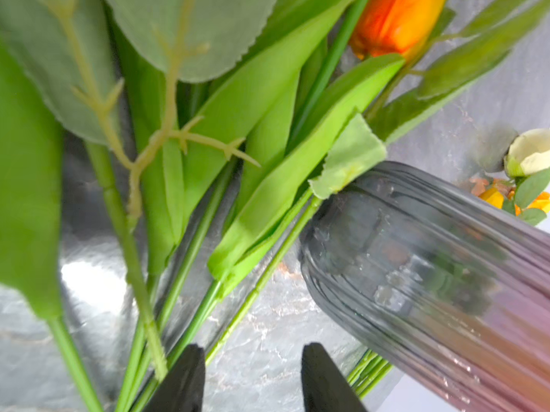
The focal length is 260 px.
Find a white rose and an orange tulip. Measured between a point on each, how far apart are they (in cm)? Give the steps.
White rose: at (541, 149), depth ≈ 32.0 cm
Orange tulip: at (397, 22), depth ≈ 9.7 cm
Offset in the image plane ≈ 30.4 cm
Depth offset = 32.0 − 9.7 = 22.3 cm
Distance = √(offset in the image plane² + depth offset²) = √(30.4² + 22.3²) = 37.7 cm
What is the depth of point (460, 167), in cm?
27.4
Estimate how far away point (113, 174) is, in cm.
8.6
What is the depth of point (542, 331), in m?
0.10
